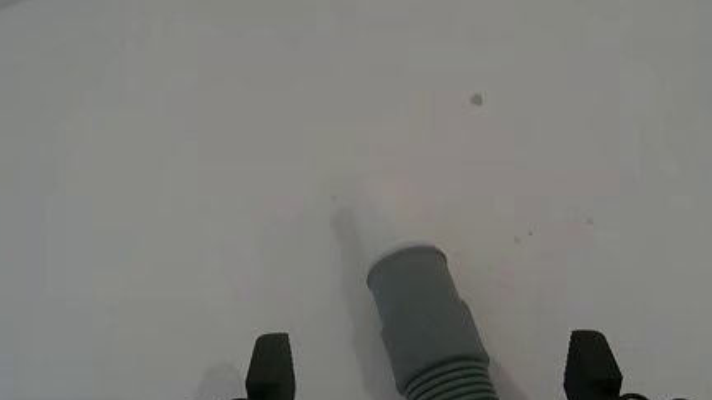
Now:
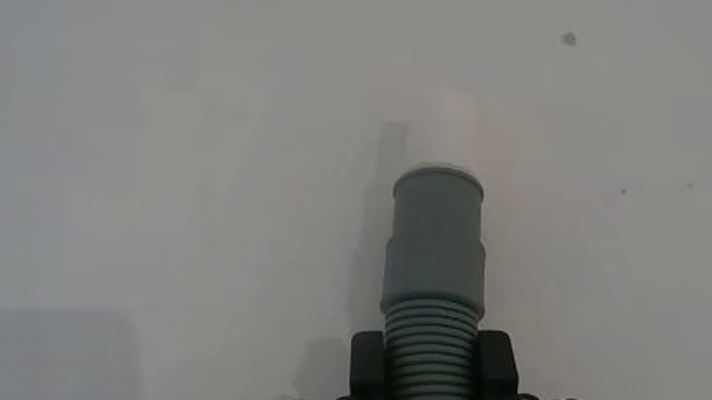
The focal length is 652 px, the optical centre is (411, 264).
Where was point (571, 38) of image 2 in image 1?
[477, 99]
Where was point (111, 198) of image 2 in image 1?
[72, 284]
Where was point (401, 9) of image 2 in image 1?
[326, 88]
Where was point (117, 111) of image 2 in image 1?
[75, 204]
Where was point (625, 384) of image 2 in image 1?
out of view
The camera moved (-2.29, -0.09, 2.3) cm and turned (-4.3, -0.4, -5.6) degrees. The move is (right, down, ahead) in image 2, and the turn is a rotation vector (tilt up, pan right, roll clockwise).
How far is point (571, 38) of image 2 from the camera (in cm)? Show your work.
Match in image 1: (477, 99)
Lens distortion: small
Corrected for the turn = (477, 99) rotated by (4.3, 0.4, 5.6) degrees = (502, 53)
Parallax in x = 502 − 571 = -69 px
Pixels from centre = 502 − 411 = 91 px
Depth = (focal length × move right − pixels from centre × move ahead) / parallax = (652 × (-2.29) − 91 × 2.3) / (-69) = (-1493.08 − 209.3) / (-69) = -1702.38 / (-69) = 24.7 cm
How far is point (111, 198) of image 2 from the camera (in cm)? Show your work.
Match in image 1: (72, 284)
Lens distortion: small
Corrected for the turn = (72, 284) rotated by (4.3, 0.4, 5.6) degrees = (79, 202)
Parallax in x = 79 − 111 = -32 px
Pixels from centre = 79 − 411 = -332 px
Depth = (focal length × move right − pixels from centre × move ahead) / parallax = (652 × (-2.29) − (-332) × 2.3) / (-32) = (-1493.08 − (-763.6)) / (-32) = -729.48 / (-32) = 22.8 cm
